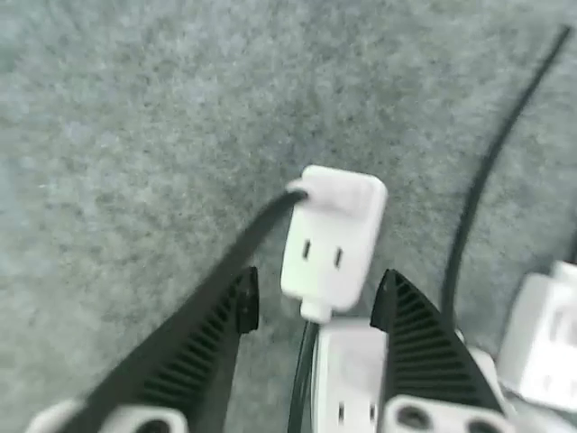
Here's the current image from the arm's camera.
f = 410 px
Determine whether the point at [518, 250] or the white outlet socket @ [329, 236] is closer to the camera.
the white outlet socket @ [329, 236]
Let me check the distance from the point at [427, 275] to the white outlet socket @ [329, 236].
6.3 centimetres
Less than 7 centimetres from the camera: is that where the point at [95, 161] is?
no
